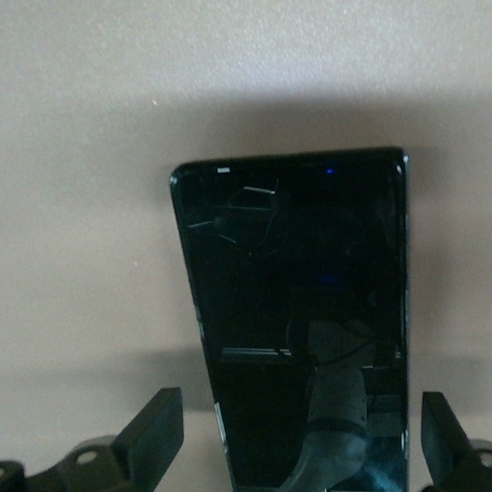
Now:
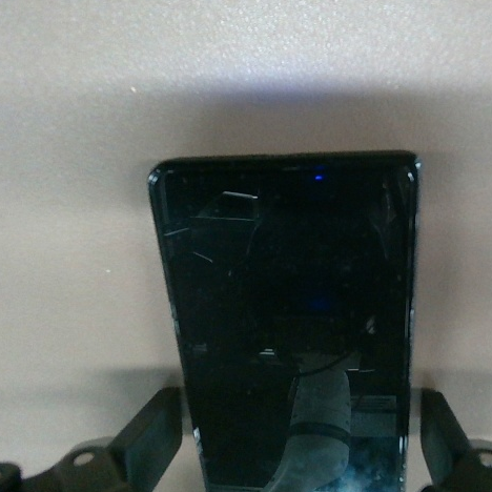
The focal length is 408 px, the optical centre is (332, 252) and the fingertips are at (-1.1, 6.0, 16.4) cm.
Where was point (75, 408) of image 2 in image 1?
[107, 390]
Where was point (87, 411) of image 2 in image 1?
[118, 393]
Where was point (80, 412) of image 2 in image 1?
[112, 394]
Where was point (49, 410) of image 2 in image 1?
[85, 391]
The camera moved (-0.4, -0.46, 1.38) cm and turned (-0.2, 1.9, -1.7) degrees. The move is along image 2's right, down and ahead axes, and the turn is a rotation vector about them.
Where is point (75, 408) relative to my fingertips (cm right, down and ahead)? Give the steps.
Same point in image 1: (107, 390)
Lens distortion: small
Without the rotation = (107, 390) rotated by (0.2, -1.9, 1.7) degrees = (85, 384)
Shift in y = 384 - 408 = -24 px
Pixels from centre = 384 - 252 = 132 px
Depth = (focal length * move down - pixels from centre * move ahead) / shift = (408 * (-0.46) - 132 * 1.38) / (-24) = (-187.68 - 182.16) / (-24) = -369.84 / (-24) = 15.4 cm
Right of the camera = (x - centre x) * depth / focal length = (75 - 332) * 15.4 / 408 = -9.7 cm
Down from the camera = (y - centre y) * depth / focal length = (408 - 252) * 15.4 / 408 = 5.9 cm
From the fingertips = (right, down, depth) - fingertips = (-9.7, 5.9, 15.4) - (-1.1, 6.0, 16.4) = (-8.6, -0.1, -1.0) cm
Between the fingers? no
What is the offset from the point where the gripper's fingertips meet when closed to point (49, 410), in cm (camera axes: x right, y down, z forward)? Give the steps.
Same point in image 1: (85, 391)
Lens distortion: small
Without the rotation = (85, 391) rotated by (0.2, -1.9, 1.7) degrees = (62, 385)
Shift in y = 385 - 410 = -25 px
Pixels from centre = 385 - 252 = 133 px
Depth = (focal length * move down - pixels from centre * move ahead) / shift = (408 * (-0.46) - 133 * 1.38) / (-25) = (-187.68 - 183.54) / (-25) = -371.22 / (-25) = 14.8 cm
Right of the camera: about -10.4 cm
Down from the camera: about 5.8 cm
From the fingertips = (right, down, depth) - fingertips = (-10.4, 5.8, 14.8) - (-1.1, 6.0, 16.4) = (-9.3, -0.2, -1.6) cm
Between the fingers? no
